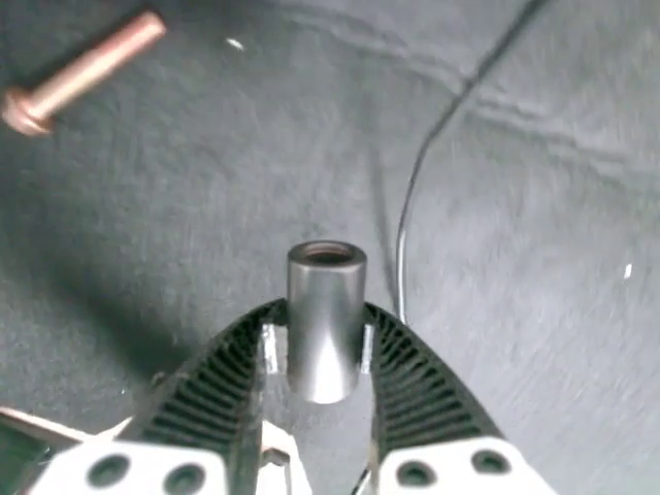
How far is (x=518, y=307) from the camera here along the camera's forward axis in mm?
255

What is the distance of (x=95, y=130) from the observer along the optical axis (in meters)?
0.218

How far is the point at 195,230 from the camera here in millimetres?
236

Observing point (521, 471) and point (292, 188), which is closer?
point (521, 471)

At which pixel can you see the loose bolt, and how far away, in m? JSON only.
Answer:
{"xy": [79, 69], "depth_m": 0.209}

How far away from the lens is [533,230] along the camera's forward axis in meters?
0.240

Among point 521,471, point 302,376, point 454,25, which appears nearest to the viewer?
point 521,471

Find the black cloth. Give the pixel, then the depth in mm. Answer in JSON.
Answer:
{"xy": [558, 206], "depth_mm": 236}

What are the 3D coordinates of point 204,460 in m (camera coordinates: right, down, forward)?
(-0.019, 0.035, 0.075)

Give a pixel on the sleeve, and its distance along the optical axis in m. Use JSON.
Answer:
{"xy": [326, 324], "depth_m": 0.108}

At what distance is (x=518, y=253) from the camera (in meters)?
0.244

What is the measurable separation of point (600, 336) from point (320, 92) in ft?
0.669

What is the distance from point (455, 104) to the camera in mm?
217

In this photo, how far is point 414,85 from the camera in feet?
0.700

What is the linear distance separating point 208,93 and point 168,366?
151mm

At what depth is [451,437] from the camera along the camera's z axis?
0.273ft

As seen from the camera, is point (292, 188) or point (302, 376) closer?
point (302, 376)

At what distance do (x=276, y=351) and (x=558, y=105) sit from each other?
0.595 feet

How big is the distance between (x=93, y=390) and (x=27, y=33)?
0.616 feet

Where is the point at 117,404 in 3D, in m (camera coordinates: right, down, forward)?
(-0.120, 0.095, 0.273)
